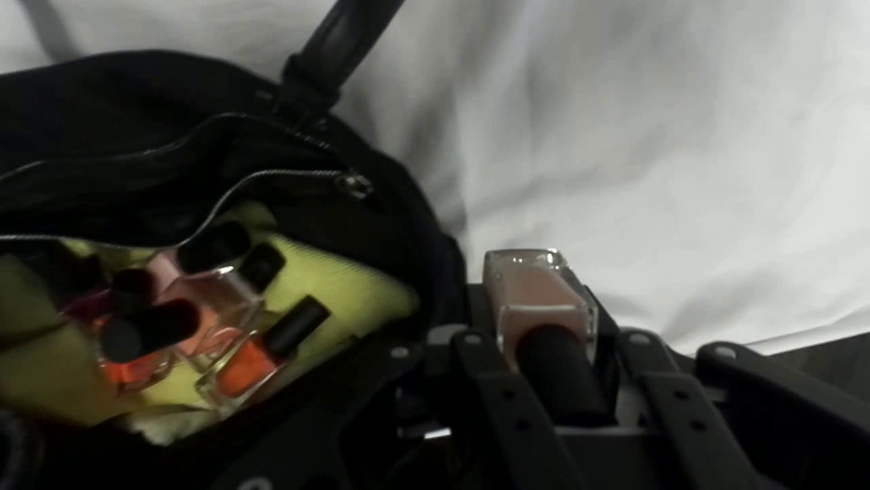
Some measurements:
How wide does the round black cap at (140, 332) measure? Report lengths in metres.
0.019 metres
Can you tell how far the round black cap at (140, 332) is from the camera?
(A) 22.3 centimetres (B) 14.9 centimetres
A
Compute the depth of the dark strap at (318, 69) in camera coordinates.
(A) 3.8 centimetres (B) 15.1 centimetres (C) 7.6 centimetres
B
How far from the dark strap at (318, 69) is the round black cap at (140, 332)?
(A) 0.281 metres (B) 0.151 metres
B
